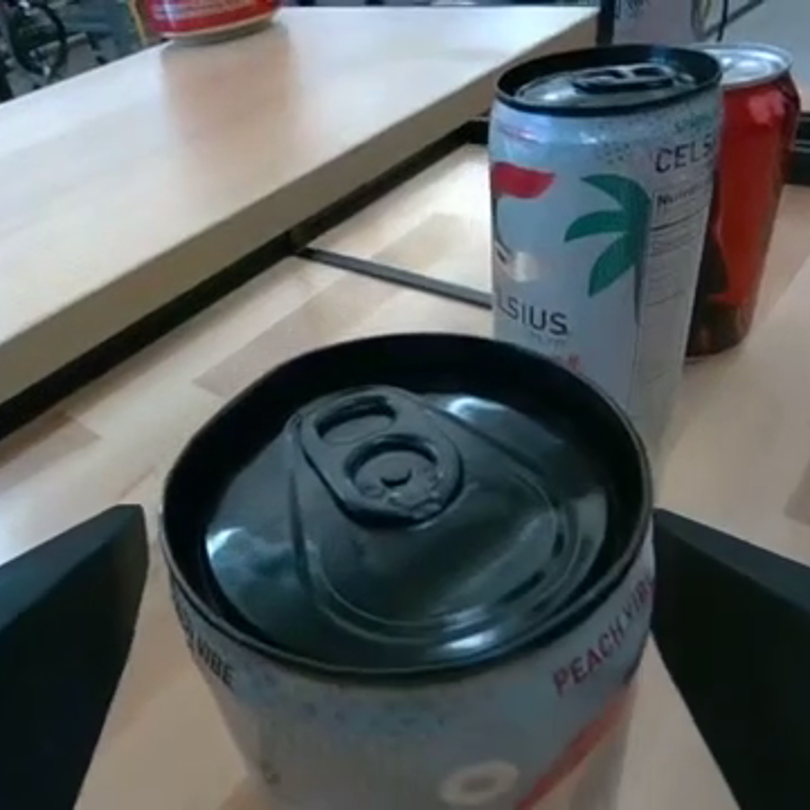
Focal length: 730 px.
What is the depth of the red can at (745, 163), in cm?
29.3
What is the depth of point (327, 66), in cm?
27.2
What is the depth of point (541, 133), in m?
0.173
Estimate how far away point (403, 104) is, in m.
0.221
